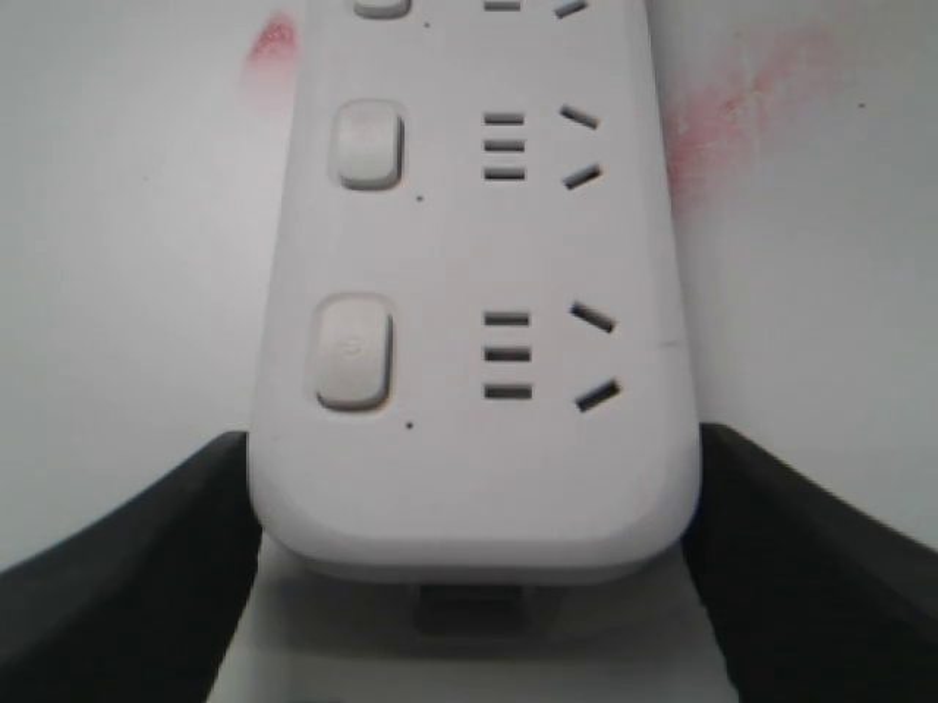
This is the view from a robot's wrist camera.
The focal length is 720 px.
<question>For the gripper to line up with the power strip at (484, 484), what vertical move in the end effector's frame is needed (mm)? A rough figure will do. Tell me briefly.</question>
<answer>Approximately 16 millimetres up.</answer>
